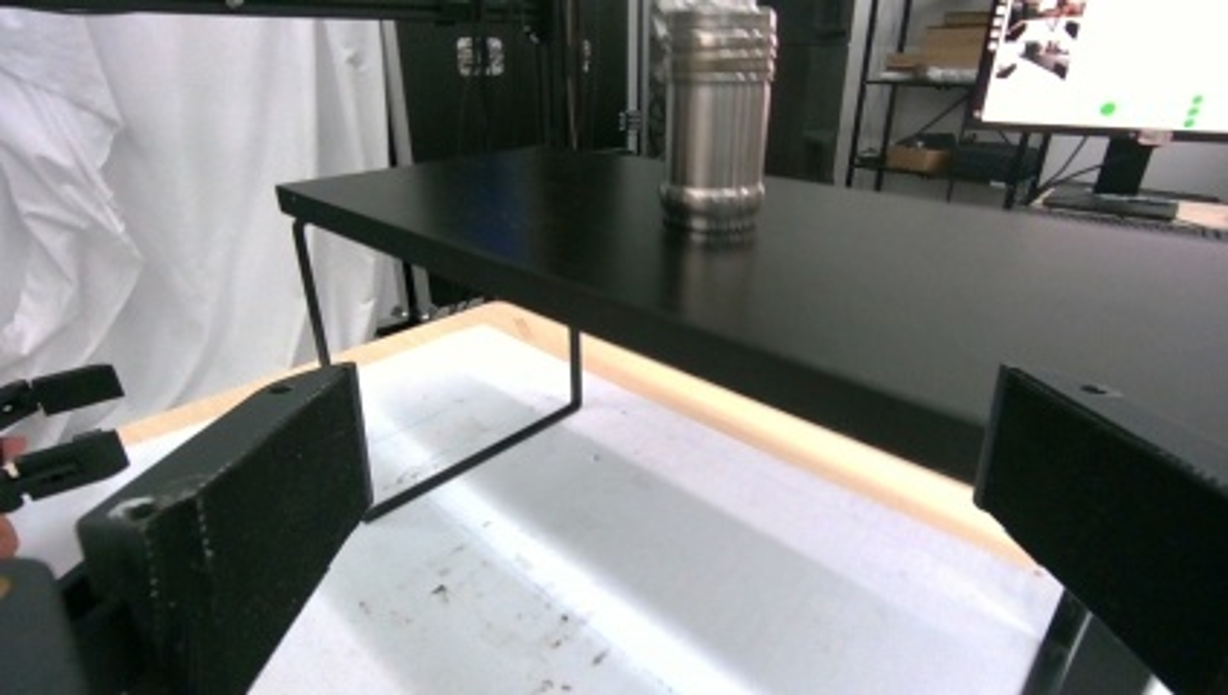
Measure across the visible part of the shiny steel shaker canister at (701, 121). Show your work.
Actual span ≈ 3.7 cm
Opposite edges: (666, 121), (764, 123)
Span in the image = sqrt((764 - 666)^2 + (123 - 121)^2) = 98 px
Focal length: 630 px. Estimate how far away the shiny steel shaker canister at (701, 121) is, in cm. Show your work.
Depth = focal length * actual span / span in the image = 630 * 3.7 / 98 = 23.8 cm
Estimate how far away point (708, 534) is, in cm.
40.3
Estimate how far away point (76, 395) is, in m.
0.384
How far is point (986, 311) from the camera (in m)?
0.174
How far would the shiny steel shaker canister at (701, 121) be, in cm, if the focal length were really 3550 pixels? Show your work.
Depth = focal length * actual span / span in the image = 3550 * 3.7 / 98 = 134.0 cm
